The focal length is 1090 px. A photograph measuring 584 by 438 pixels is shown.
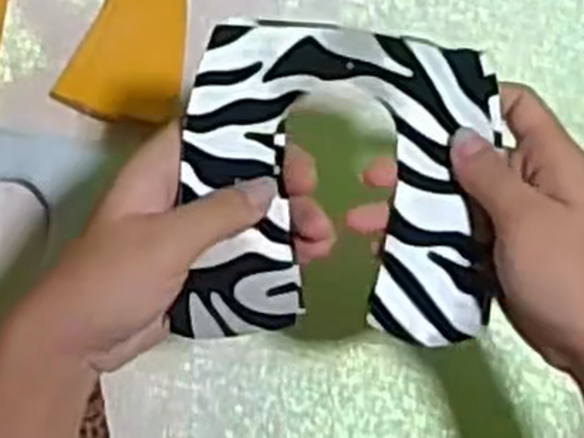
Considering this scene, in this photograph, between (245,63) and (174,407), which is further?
(174,407)

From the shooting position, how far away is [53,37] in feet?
2.043

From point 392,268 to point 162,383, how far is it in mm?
199

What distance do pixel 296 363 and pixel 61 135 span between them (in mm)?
183

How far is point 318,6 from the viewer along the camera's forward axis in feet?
2.085

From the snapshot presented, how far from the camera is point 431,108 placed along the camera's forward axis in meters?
0.446

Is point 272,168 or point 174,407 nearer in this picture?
point 272,168

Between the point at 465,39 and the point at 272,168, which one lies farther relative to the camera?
the point at 465,39

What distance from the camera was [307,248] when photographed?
0.440 m

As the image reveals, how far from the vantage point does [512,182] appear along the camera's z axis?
42.6 cm

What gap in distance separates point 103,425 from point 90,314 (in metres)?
0.206

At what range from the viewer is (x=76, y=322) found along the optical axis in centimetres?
40.4

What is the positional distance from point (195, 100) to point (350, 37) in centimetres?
7.0

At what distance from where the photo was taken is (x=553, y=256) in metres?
0.416

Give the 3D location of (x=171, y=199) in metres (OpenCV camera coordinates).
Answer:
(-0.047, -0.007, 0.418)

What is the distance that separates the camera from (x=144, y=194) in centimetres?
41.4

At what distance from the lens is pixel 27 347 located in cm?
40.4

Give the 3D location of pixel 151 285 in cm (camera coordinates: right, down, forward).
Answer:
(-5.2, 2.5, 40.5)

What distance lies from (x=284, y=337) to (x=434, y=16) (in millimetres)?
207

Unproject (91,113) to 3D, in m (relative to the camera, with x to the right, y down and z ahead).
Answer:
(-0.112, -0.059, 0.598)

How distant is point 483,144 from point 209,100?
0.114 meters
